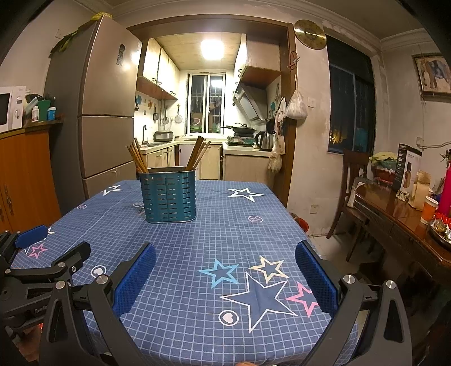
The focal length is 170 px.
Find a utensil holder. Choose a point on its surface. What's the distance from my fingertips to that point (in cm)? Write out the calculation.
Where the fingertips would meet: pixel (225, 240), depth ~ 12.9 cm
Utensil holder: pixel (168, 189), depth ~ 42.5 cm
Forward = object depth - fingertip depth = 42.5 - 12.9 = 29.6 cm
Right of the fingertips ~ -14.3 cm
Down from the fingertips ~ -4.2 cm
Distance = sqrt(forward**2 + right**2 + down**2) = sqrt(29.6**2 + (-14.3)**2 + (-4.2)**2) = 33.1 cm
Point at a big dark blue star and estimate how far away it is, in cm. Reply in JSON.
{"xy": [260, 299], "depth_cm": 22.9}
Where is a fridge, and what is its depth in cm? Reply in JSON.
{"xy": [96, 135], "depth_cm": 76.1}
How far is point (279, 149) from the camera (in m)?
1.44
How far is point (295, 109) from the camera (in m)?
1.19
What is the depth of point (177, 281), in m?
0.26
